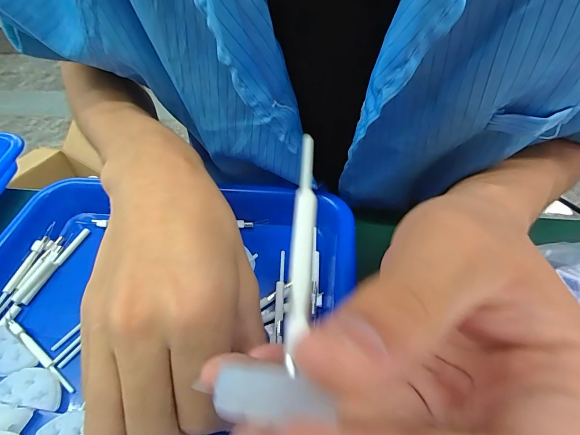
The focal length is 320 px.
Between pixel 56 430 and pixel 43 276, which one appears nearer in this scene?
pixel 56 430

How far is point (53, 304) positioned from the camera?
8.43 inches

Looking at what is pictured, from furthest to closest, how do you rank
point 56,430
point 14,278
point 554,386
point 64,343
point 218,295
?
point 14,278 → point 64,343 → point 56,430 → point 218,295 → point 554,386

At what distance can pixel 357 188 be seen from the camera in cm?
24.2

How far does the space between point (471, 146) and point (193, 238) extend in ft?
0.55

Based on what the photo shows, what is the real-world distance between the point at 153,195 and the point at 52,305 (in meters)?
0.14

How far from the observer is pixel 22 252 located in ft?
0.74

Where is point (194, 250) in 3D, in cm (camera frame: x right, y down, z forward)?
(-4.1, 1.4, 13.4)

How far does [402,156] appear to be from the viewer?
20.3cm

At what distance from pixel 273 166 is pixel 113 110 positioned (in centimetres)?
11.9

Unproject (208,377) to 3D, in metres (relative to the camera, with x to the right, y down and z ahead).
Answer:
(-0.024, 0.048, 0.093)

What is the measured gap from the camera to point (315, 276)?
222 mm

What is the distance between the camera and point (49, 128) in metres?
1.51

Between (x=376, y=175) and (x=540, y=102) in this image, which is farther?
(x=376, y=175)

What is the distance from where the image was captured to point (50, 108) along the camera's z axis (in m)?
1.59

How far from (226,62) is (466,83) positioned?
118 millimetres

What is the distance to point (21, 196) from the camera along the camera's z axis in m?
0.29

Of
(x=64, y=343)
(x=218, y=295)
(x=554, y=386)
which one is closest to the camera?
(x=554, y=386)

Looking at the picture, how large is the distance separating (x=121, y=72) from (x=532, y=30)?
0.759 ft

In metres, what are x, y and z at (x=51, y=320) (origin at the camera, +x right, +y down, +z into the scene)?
(-0.160, 0.069, 0.207)

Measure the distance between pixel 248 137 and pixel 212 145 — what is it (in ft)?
0.10

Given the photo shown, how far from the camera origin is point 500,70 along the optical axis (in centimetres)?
15.4

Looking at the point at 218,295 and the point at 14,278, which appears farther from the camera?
the point at 14,278
